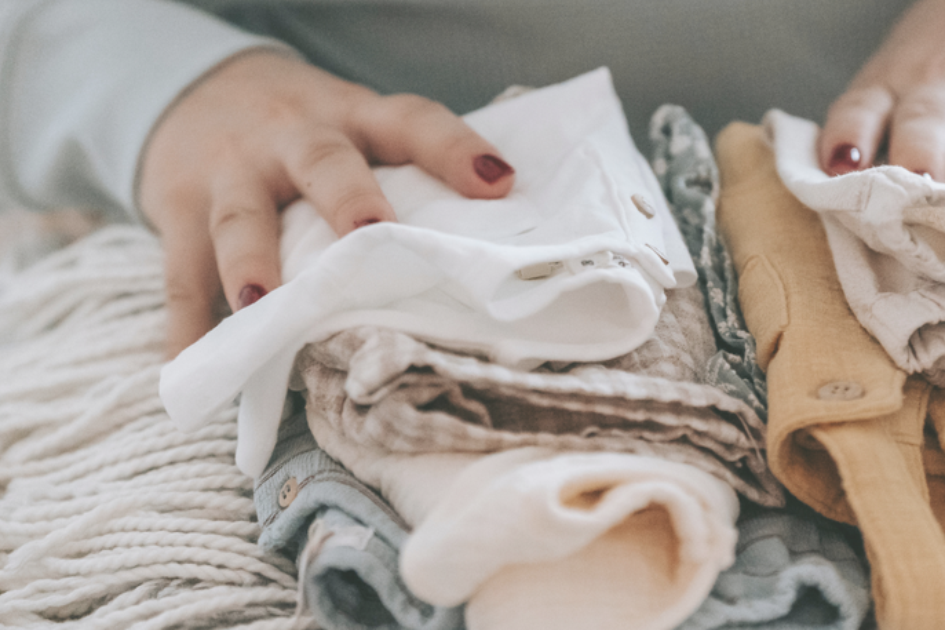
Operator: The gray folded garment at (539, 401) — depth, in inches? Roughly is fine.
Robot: 17 in
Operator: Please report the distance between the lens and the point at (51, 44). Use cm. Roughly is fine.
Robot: 65 cm
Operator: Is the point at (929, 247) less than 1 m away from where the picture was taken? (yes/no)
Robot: yes
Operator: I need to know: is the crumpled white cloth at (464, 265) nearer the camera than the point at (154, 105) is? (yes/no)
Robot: yes
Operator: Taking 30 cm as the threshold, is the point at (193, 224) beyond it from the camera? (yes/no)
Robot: yes
